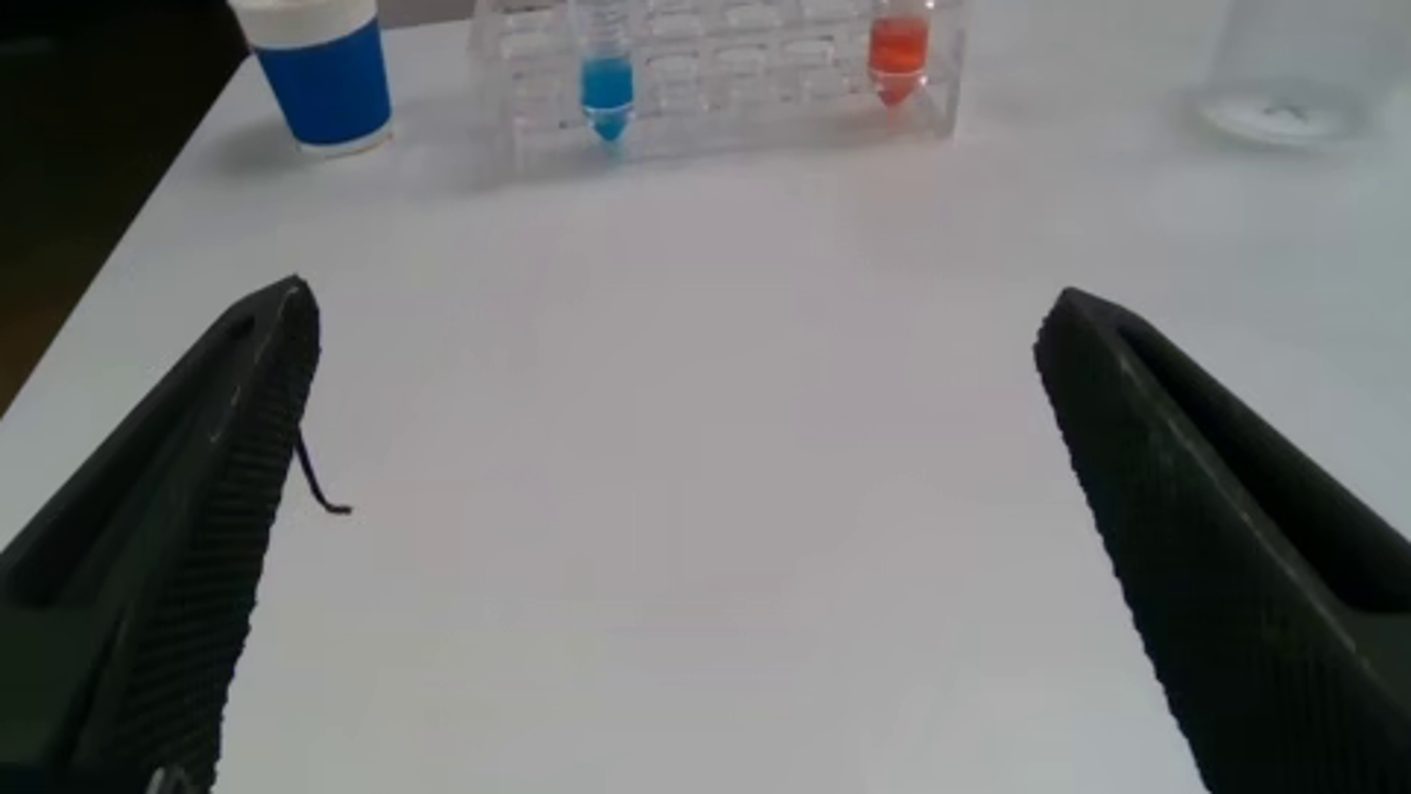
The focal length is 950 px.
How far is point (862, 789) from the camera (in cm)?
24.1
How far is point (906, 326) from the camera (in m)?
0.372
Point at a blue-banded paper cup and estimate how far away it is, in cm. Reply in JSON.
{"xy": [329, 92], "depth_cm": 51.1}
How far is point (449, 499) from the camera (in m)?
0.333
